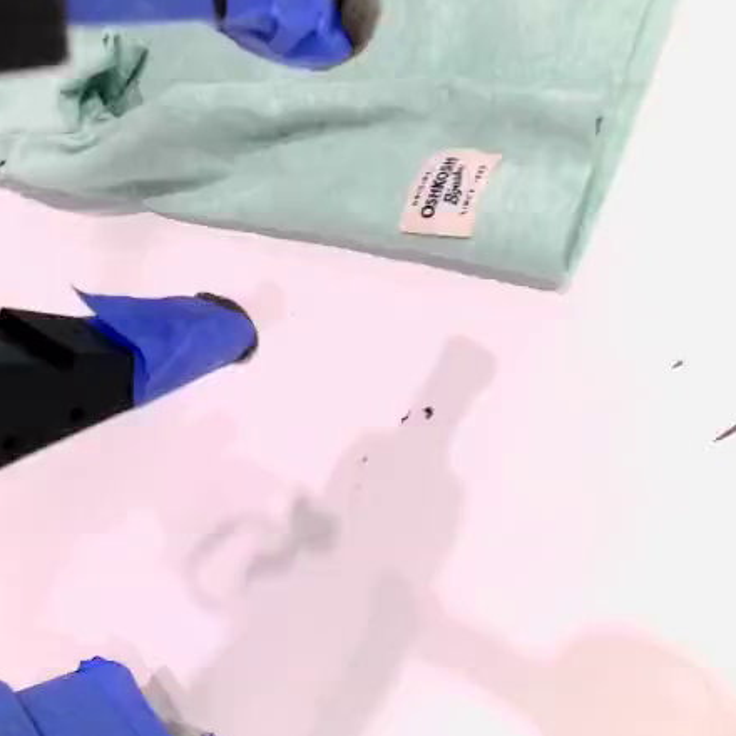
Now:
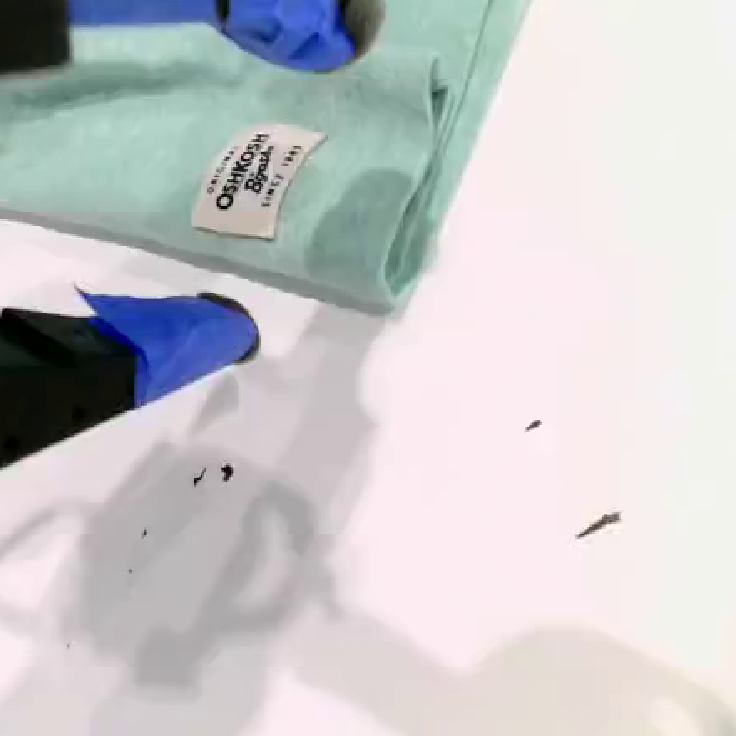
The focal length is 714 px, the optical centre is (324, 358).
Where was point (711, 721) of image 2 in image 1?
out of view
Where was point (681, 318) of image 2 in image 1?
out of view
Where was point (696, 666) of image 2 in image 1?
out of view
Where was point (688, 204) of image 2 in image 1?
out of view
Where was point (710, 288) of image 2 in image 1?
out of view
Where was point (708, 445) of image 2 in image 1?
out of view
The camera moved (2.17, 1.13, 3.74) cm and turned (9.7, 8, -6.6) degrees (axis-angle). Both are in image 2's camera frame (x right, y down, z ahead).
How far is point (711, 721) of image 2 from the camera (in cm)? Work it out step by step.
In image 1: out of view, so can't triangulate
Depth by eye ≈ 11.1 cm
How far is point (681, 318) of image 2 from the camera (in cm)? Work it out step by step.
In image 1: out of view, so can't triangulate
Depth by eye ≈ 12.5 cm
